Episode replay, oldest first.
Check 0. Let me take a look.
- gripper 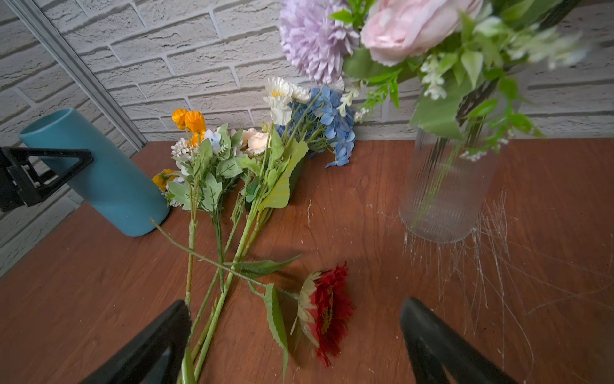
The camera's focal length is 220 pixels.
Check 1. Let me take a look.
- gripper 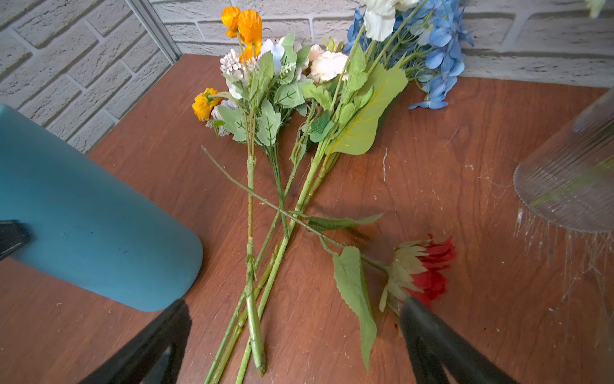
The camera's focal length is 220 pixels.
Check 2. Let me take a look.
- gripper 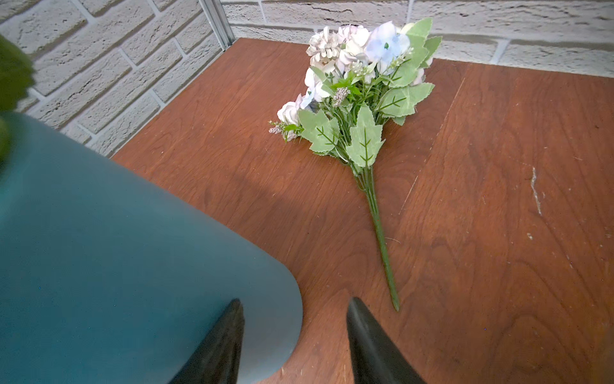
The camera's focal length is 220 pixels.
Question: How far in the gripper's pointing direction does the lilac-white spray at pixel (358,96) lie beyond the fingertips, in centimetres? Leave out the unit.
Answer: 21.0

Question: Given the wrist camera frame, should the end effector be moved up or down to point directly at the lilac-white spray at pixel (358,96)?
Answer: up

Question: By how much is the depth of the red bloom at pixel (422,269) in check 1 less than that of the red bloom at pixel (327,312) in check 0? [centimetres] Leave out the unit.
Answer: 5.2

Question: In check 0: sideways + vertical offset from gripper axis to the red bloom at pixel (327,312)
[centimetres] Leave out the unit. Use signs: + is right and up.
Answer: (+3.0, -11.3)

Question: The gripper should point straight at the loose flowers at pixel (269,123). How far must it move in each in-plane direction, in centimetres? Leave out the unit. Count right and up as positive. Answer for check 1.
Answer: (-4.2, +2.8)

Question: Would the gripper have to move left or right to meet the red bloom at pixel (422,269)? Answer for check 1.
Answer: right

